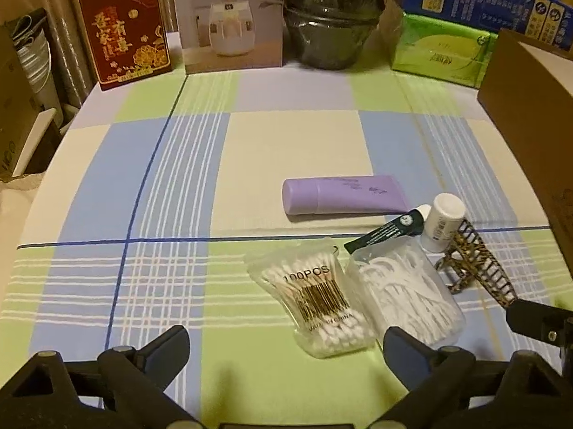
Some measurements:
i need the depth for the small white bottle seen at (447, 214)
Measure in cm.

24.0 centimetres

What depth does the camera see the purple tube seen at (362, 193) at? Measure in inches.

10.9 inches

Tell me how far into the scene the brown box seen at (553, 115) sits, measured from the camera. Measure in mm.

260 millimetres

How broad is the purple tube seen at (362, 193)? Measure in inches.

1.2 inches

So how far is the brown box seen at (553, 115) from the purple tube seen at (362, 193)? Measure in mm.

231 millimetres

